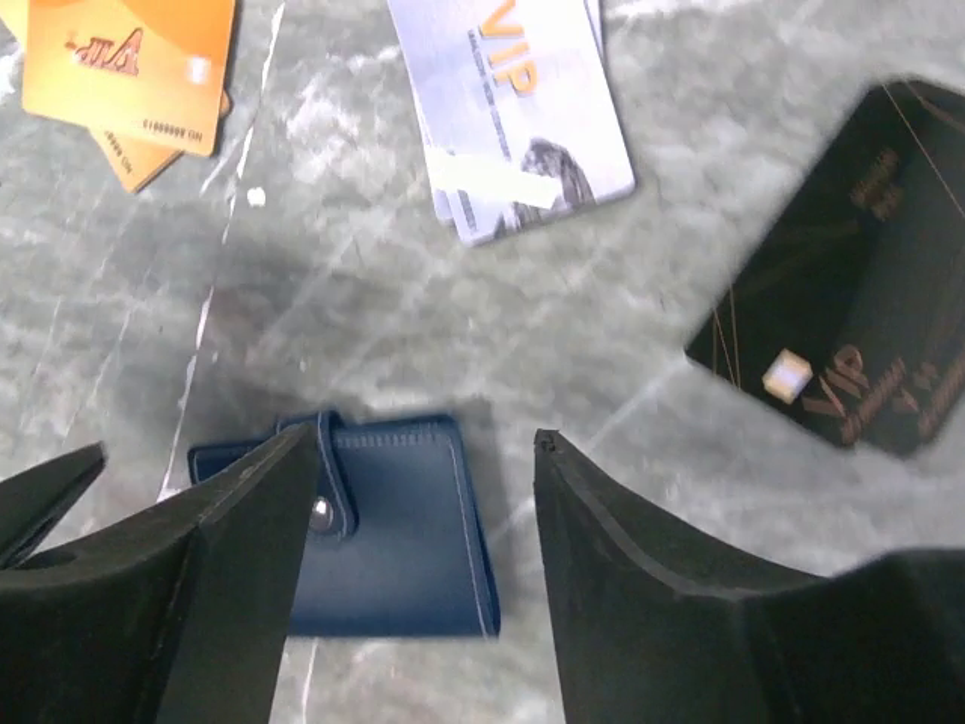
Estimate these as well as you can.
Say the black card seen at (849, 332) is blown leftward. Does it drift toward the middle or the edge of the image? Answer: the middle
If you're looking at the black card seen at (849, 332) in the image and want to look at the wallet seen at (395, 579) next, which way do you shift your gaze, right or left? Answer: left
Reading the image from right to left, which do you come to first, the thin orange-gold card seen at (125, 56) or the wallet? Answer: the wallet
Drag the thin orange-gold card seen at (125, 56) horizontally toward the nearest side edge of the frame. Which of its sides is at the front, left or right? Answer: left
